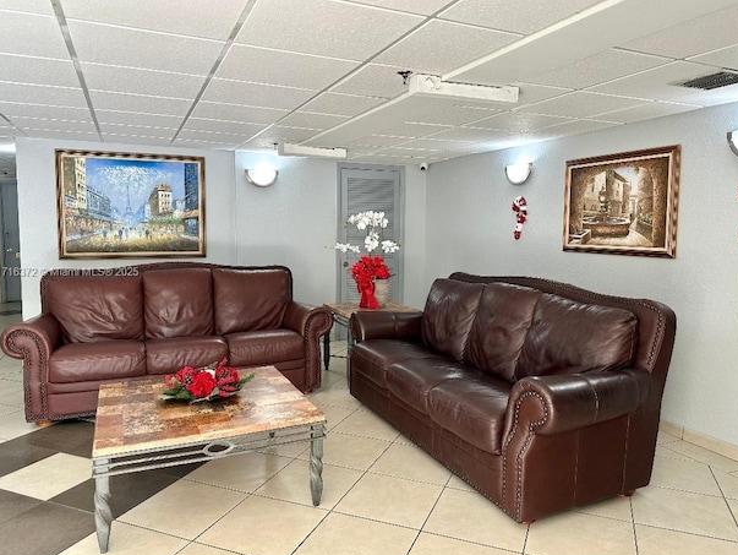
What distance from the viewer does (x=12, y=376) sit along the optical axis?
4.77 metres

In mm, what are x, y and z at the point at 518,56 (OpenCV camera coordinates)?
(629, -927, 2286)

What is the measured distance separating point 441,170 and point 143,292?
338 centimetres

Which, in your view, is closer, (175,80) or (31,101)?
(175,80)

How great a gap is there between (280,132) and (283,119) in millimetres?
541

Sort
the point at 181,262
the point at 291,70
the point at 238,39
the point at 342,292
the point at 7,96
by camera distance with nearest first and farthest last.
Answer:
the point at 238,39 < the point at 291,70 < the point at 7,96 < the point at 181,262 < the point at 342,292

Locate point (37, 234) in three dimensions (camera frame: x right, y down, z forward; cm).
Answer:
(-294, -38, 486)

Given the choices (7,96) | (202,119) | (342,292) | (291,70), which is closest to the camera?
(291,70)

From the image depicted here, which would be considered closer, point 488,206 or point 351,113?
point 351,113

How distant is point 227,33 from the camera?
2130 mm

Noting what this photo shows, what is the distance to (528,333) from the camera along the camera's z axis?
10.7 feet

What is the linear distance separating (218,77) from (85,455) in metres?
2.27

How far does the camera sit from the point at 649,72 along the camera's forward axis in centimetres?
256

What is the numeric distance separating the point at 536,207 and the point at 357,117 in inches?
72.8

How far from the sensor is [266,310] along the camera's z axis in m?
4.69

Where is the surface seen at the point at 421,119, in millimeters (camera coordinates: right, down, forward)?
(356, -1067, 3675)

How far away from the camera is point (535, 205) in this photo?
465 centimetres

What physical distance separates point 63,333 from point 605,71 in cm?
396

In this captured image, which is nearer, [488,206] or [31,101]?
[31,101]

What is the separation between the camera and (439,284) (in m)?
4.26

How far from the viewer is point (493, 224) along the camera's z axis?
5193mm

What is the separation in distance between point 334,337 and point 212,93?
3676 mm

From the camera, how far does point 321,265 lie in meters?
6.05
